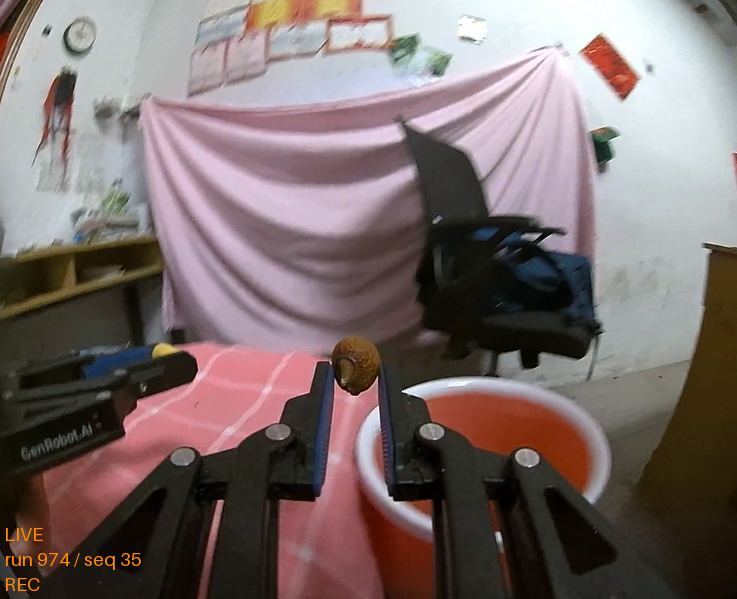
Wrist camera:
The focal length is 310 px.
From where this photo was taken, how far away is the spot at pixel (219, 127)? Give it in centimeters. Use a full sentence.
The camera is separated from the spot at pixel (219, 127) by 99.0 cm.

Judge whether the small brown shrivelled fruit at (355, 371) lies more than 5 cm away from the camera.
yep

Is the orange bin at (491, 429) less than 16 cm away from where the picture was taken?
nope

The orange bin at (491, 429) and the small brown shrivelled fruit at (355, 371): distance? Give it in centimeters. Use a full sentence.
As the crow flies, the orange bin at (491, 429) to the small brown shrivelled fruit at (355, 371) is 36.1 cm.

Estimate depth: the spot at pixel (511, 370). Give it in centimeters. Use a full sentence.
The distance between the lens and the spot at pixel (511, 370) is 120.5 cm.

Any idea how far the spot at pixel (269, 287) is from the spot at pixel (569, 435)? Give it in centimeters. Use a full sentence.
Going straight from the spot at pixel (269, 287) to the spot at pixel (569, 435) covers 103.5 cm.

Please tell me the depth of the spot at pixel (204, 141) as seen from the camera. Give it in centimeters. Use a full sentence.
The scene depth at the spot at pixel (204, 141) is 100.8 cm.

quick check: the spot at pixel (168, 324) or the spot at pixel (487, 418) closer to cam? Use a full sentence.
From the camera's viewpoint, the closer of the spot at pixel (168, 324) and the spot at pixel (487, 418) is the spot at pixel (487, 418).

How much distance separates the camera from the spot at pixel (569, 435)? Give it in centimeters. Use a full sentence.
As far as I can tell, the spot at pixel (569, 435) is 29.6 cm from the camera.

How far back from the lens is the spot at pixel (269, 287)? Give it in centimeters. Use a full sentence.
The distance from the camera to the spot at pixel (269, 287) comes out to 110.2 cm.

